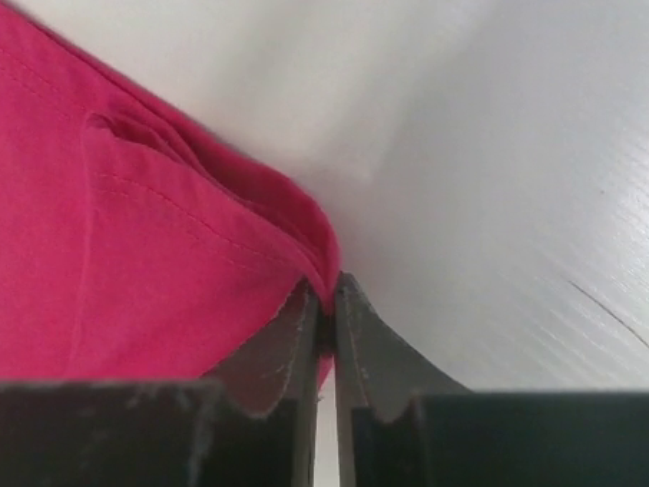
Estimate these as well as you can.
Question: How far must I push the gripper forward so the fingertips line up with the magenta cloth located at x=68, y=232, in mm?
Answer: Estimated 25 mm.

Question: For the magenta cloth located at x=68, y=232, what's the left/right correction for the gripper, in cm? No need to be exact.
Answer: 8 cm to the left.

